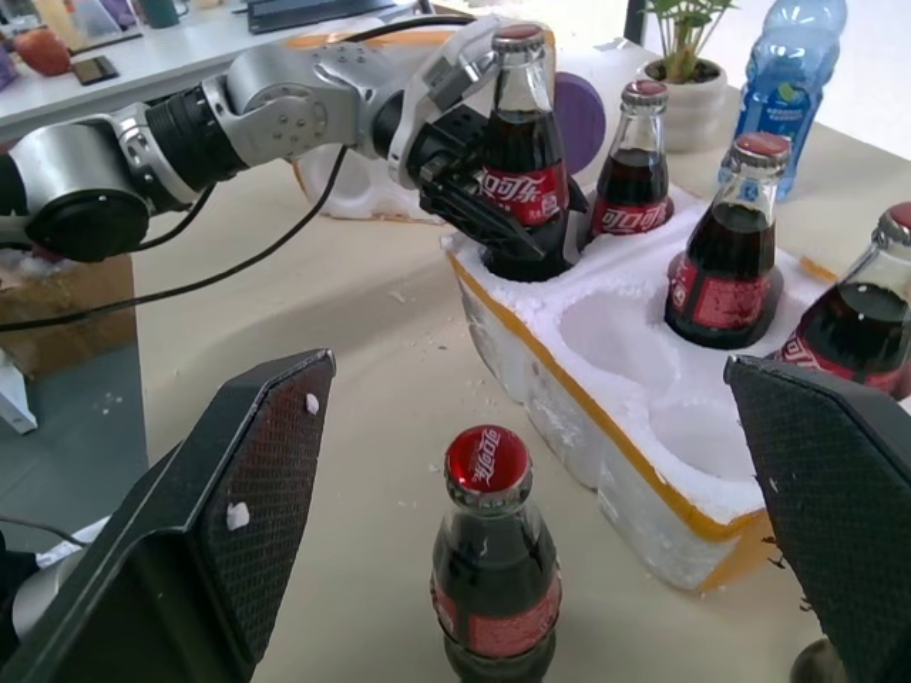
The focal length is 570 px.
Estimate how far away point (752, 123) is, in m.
0.535
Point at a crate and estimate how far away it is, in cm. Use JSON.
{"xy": [627, 427], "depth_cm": 26.5}
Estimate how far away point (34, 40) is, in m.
1.065
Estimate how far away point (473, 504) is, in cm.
18.5
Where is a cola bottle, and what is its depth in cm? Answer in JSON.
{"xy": [521, 144], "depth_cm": 30.8}
